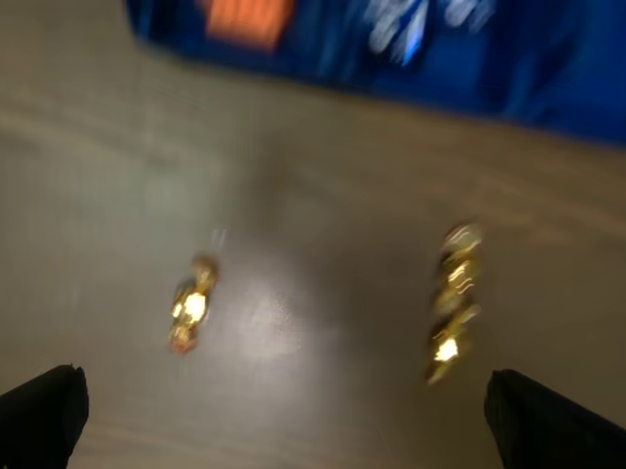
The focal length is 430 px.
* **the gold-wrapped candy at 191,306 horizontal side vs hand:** left
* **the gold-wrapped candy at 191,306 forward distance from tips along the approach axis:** 5.4 inches
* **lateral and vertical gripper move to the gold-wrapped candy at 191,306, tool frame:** 2.5 inches left and 3.5 inches down
